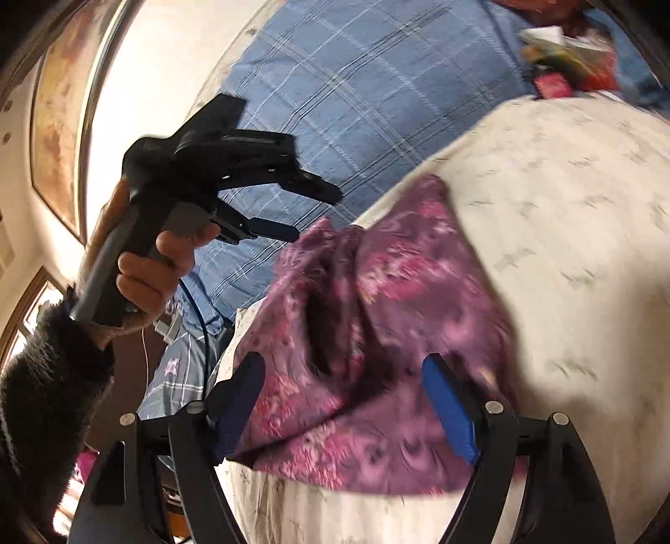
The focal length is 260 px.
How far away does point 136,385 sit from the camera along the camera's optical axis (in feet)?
2.216

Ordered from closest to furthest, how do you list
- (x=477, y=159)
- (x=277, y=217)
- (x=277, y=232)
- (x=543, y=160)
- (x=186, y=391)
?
1. (x=543, y=160)
2. (x=477, y=159)
3. (x=277, y=232)
4. (x=277, y=217)
5. (x=186, y=391)

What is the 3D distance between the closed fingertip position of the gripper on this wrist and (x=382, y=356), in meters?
0.055

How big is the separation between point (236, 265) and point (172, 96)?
0.713m

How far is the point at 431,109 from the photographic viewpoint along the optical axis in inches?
11.53

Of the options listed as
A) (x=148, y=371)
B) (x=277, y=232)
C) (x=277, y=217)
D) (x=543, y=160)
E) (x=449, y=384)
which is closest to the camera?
(x=449, y=384)

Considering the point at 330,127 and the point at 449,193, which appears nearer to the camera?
the point at 449,193

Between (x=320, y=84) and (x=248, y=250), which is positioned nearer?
(x=320, y=84)

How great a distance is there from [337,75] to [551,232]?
376mm

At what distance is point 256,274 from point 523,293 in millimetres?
546

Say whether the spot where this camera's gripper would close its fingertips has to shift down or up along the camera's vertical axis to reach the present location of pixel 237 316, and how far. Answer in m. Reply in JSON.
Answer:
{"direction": "down", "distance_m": 0.052}

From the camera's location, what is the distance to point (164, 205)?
6.49 inches

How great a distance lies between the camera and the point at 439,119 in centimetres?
29.8

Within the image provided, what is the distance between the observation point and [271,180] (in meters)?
0.198

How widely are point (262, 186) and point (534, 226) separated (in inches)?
17.94

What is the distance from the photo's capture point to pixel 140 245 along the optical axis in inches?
5.75

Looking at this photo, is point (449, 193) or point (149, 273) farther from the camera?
point (449, 193)

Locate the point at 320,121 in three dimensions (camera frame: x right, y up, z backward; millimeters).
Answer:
(-29, 261, -355)

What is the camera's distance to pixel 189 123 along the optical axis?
157 millimetres

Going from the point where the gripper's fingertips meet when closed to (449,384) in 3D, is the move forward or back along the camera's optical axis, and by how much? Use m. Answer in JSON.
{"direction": "back", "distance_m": 0.043}

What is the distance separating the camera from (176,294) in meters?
0.741

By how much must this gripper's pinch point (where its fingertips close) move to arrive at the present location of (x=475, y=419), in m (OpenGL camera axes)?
(0.042, -0.006, 0.065)

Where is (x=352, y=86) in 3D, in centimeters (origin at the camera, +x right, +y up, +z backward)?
(2.2, 30.1, -30.7)

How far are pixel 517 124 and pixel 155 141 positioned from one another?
1.059 feet

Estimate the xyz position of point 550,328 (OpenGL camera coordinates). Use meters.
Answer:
(0.099, -0.021, -0.089)

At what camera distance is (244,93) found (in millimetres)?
367

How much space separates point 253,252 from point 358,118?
0.352 m
